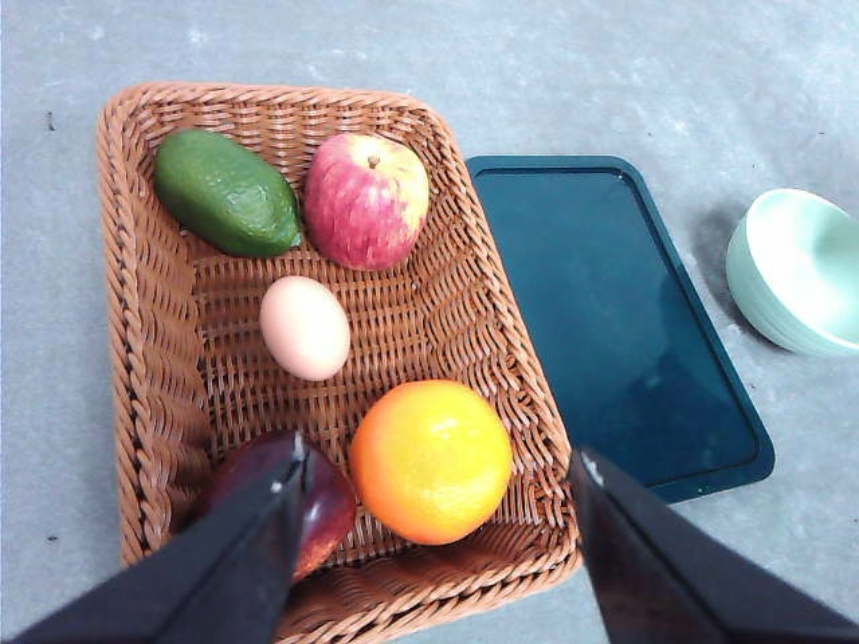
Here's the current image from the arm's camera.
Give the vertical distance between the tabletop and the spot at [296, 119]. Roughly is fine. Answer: 2 in.
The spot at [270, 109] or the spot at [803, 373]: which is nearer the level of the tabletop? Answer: The spot at [803, 373].
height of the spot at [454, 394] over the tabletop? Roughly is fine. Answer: 3 in.
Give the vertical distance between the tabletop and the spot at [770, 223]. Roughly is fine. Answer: 1 in.
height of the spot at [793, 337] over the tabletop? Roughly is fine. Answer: 1 in.
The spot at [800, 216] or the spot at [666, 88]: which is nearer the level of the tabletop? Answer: The spot at [666, 88].
